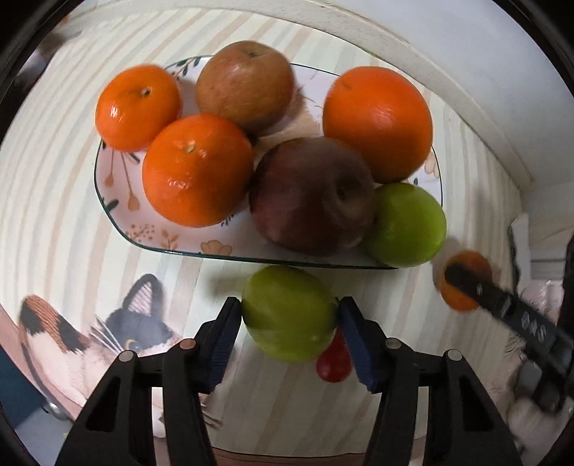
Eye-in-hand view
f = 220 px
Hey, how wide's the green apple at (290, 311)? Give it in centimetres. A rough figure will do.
5 cm.
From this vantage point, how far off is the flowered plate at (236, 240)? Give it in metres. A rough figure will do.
0.13 m.
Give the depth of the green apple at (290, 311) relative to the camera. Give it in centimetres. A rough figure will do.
10 cm.
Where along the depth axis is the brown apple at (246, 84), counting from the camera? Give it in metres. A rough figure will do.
0.09 m.
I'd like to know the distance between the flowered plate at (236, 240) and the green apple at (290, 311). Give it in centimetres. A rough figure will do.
5 cm.
